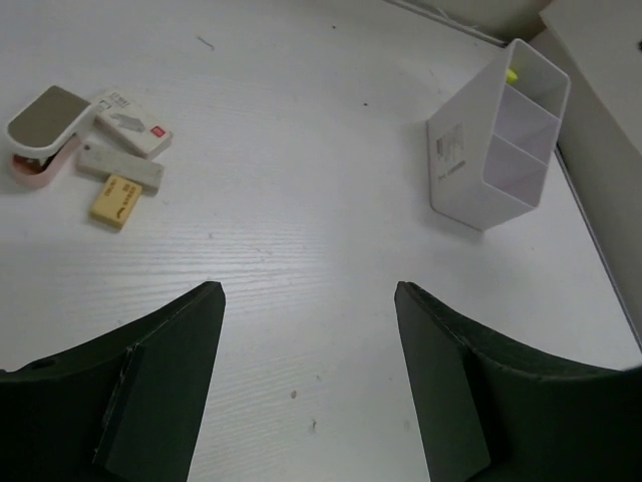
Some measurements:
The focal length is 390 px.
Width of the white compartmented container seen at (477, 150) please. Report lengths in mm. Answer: About 141 millimeters, judging by the image.
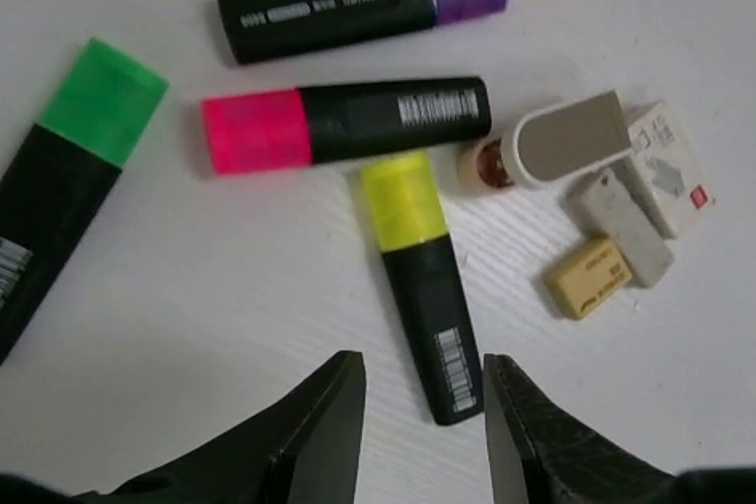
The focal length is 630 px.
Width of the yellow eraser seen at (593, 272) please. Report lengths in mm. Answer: About 34 millimeters, judging by the image.
